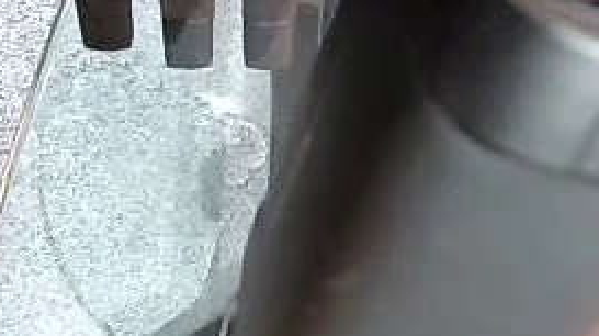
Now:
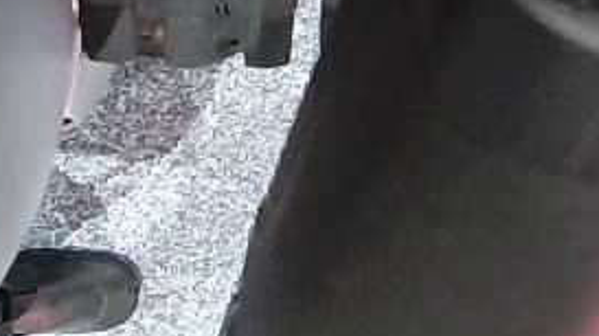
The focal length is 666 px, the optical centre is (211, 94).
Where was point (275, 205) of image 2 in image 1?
on the gripper
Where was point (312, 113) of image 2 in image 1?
on the gripper
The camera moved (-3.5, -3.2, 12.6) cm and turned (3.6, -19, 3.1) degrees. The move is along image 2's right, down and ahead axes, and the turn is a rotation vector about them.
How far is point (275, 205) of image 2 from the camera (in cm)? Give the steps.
Same point in image 1: it moves with the camera, so can't triangulate
Estimated depth: about 7.9 cm
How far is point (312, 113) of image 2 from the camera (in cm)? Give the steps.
Same point in image 1: it moves with the camera, so can't triangulate
Estimated depth: about 7.2 cm
